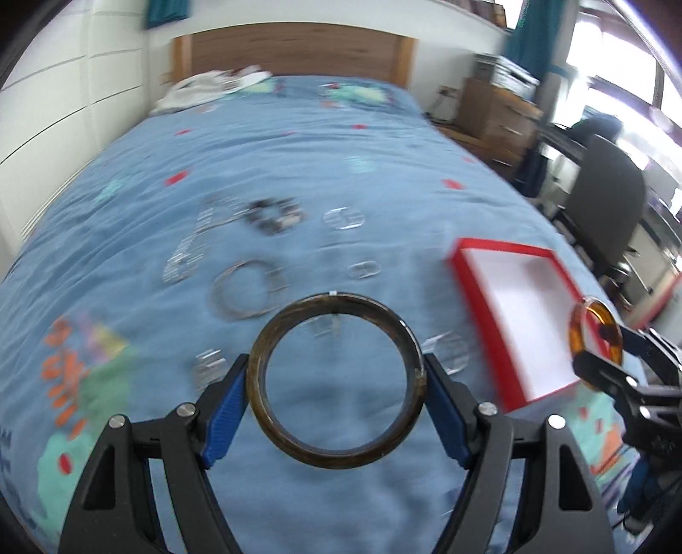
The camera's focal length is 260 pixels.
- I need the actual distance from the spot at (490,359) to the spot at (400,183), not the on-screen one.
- ~35cm.
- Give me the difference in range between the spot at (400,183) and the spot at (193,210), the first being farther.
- ~13cm.
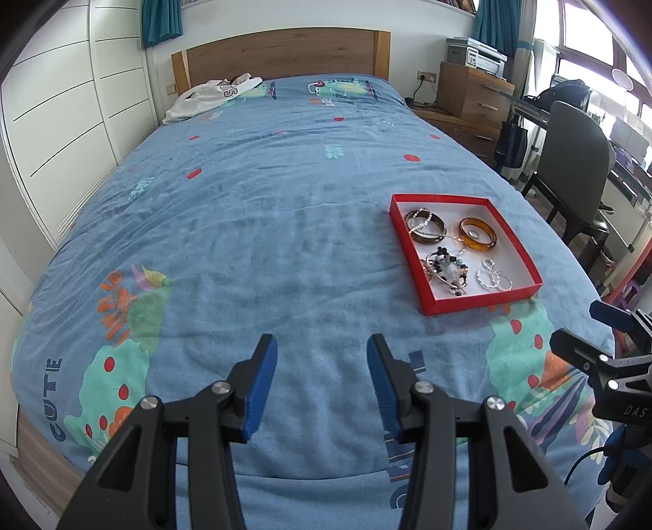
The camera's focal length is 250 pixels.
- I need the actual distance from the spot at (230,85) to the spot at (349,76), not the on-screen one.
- ~73cm.
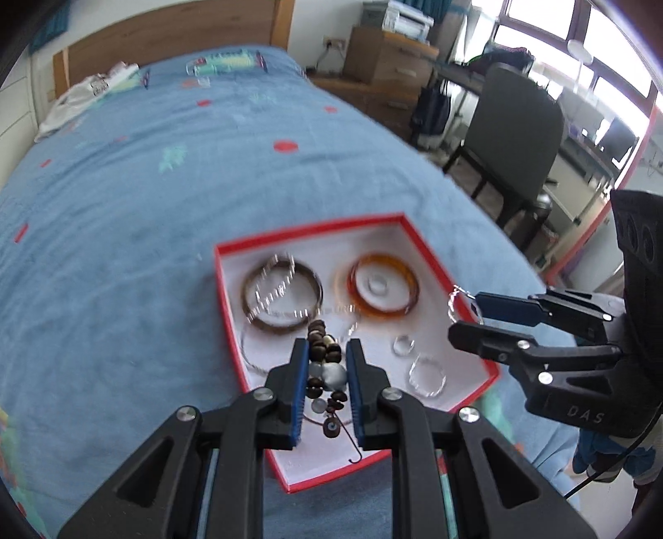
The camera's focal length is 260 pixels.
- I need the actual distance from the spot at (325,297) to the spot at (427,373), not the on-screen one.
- ~12cm.
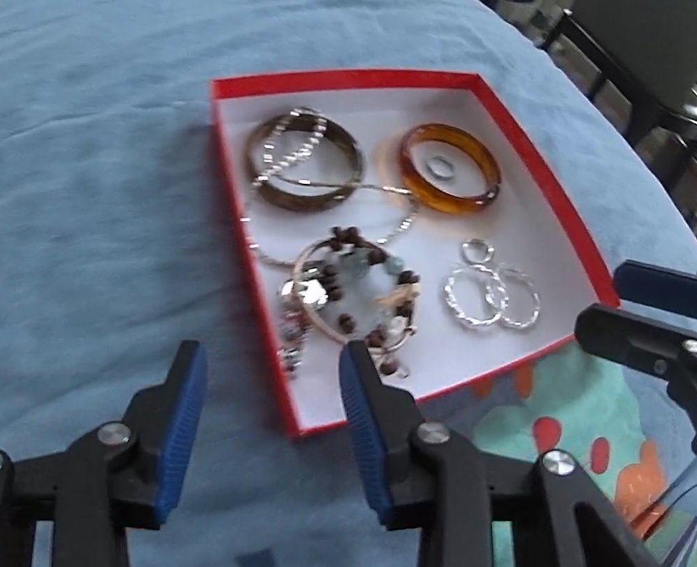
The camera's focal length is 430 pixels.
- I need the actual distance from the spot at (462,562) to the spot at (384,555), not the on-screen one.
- ~14cm.
